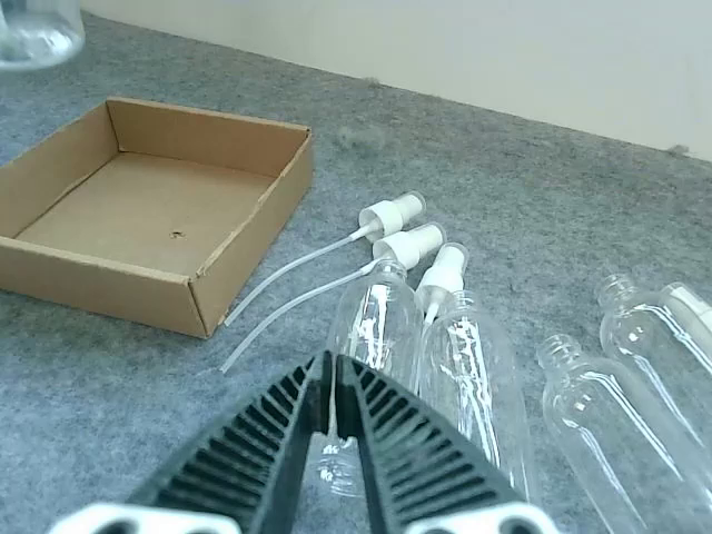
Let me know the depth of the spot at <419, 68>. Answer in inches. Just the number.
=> 17.8
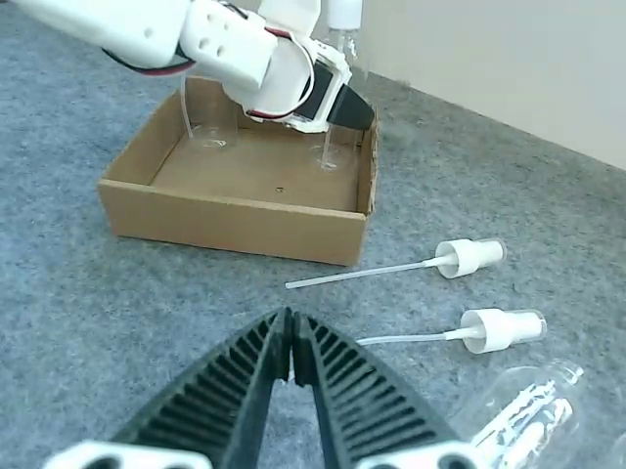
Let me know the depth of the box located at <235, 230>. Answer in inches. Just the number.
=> 10.0
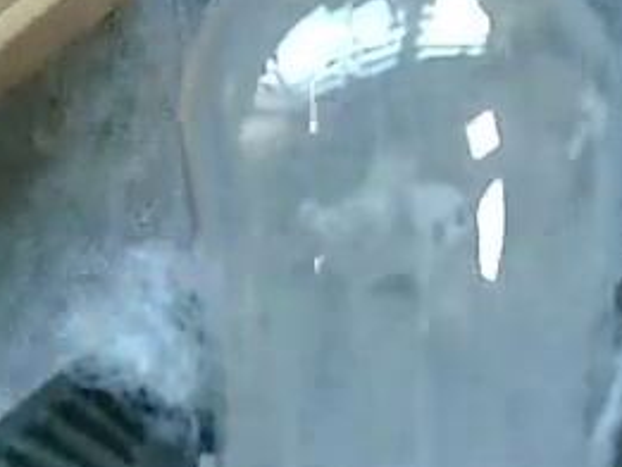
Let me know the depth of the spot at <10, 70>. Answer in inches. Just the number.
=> 9.3
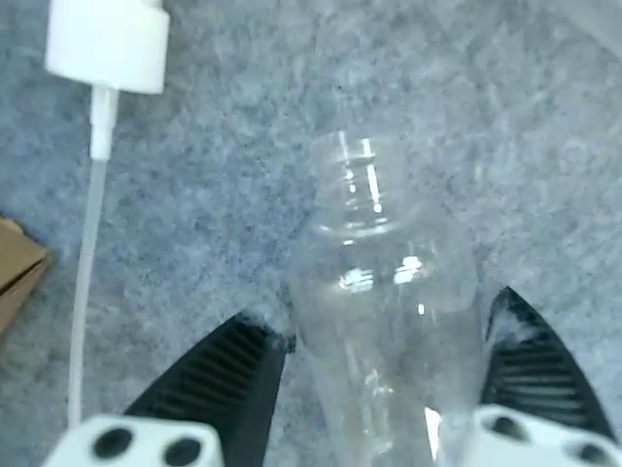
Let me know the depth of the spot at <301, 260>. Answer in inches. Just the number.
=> 4.7
